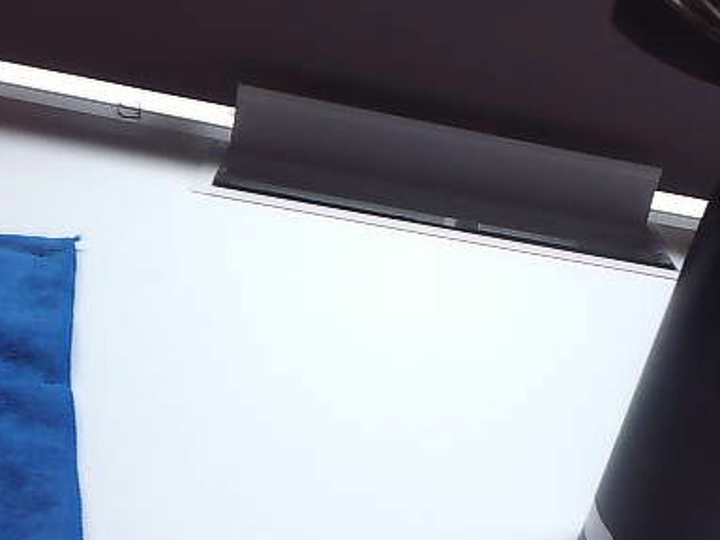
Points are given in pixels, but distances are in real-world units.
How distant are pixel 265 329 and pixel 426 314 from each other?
0.349 ft

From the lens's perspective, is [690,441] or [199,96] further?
[199,96]

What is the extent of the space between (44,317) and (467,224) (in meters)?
0.345

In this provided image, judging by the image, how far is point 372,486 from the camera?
0.371 m

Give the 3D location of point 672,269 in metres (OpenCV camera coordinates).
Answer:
(0.251, -0.001, 0.670)

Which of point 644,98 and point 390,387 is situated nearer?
point 390,387

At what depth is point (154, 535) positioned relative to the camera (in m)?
0.327

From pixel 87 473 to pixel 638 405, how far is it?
0.219 m

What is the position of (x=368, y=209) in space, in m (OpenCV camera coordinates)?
(0.007, -0.047, 0.660)

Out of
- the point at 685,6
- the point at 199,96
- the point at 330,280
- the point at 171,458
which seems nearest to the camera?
the point at 685,6

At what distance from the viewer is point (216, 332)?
464 mm

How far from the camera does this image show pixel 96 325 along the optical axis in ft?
1.473

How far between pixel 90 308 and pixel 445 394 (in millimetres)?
193

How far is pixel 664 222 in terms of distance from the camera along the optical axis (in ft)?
2.547

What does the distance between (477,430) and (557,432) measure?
45 mm

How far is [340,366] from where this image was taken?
45.4 centimetres

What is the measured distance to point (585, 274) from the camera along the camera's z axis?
628mm

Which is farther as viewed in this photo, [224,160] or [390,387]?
[224,160]

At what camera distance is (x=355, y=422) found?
0.413m

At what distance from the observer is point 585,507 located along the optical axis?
0.384 meters

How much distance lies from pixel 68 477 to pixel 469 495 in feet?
0.549

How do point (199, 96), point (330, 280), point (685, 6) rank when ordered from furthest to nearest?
point (199, 96) > point (330, 280) > point (685, 6)

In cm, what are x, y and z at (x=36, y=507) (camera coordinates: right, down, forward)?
(-11.8, 8.7, 32.2)
